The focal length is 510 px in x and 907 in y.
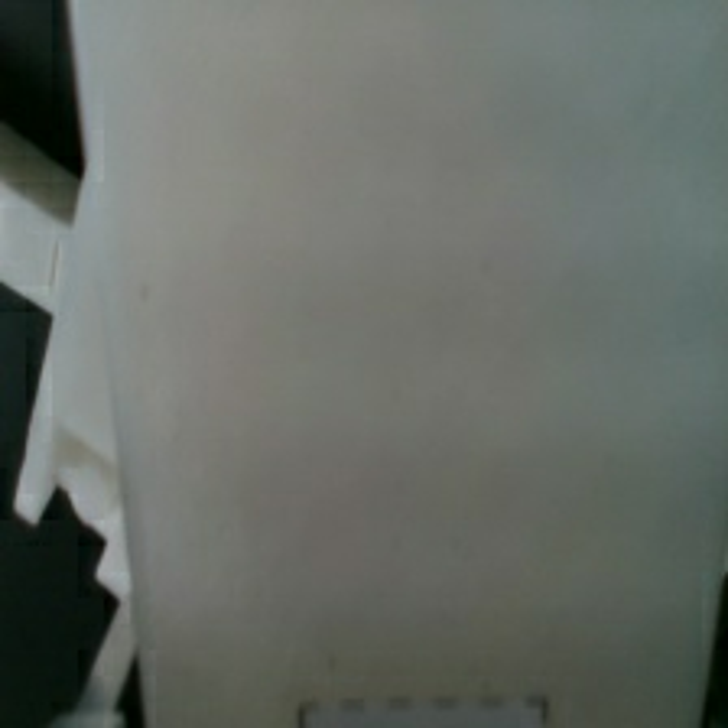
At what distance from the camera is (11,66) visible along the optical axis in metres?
0.192
